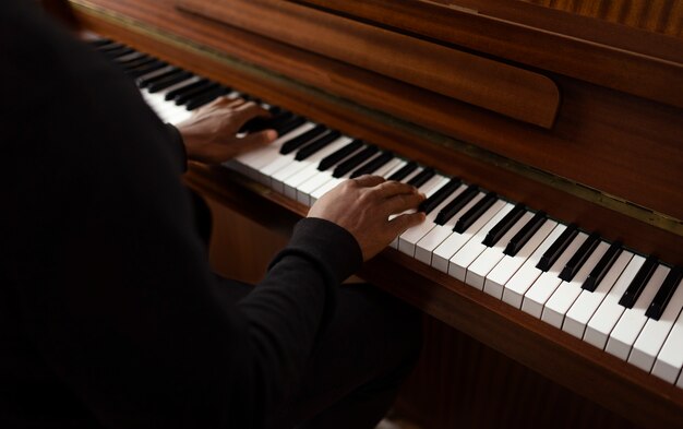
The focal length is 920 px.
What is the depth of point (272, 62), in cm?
157.2
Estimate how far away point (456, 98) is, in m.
1.35
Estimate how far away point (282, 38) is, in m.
1.52
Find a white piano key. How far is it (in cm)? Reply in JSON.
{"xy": [611, 306], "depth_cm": 117.3}
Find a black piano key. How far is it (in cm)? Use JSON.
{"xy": [638, 282], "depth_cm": 119.9}
